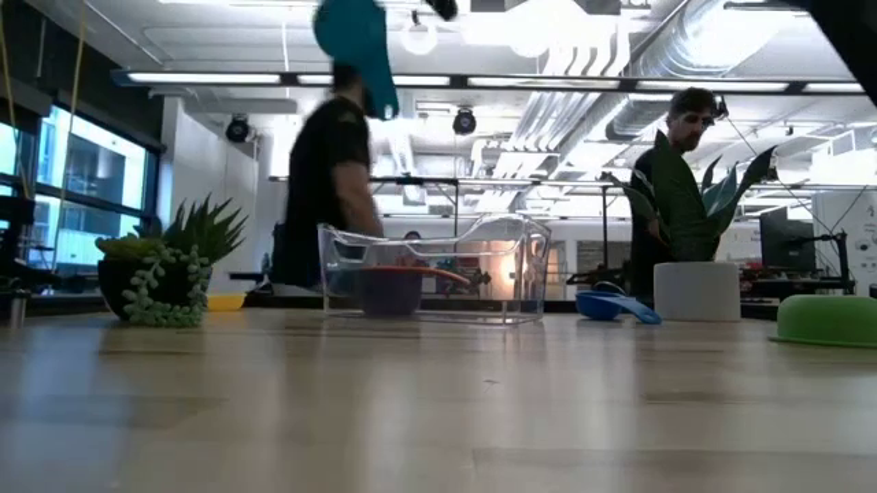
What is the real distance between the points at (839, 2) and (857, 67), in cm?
6.0
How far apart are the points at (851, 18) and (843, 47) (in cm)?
2.7
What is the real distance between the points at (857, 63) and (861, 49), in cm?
1.3
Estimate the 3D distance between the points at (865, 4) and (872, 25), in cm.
1.9
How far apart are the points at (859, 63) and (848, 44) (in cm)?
2.0
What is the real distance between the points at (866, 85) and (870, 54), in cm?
2.9
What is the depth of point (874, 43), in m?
0.377
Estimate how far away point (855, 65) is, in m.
0.401
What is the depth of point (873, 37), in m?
0.376
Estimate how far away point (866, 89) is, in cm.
40.3
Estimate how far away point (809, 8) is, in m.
0.415
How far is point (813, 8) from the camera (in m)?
0.412
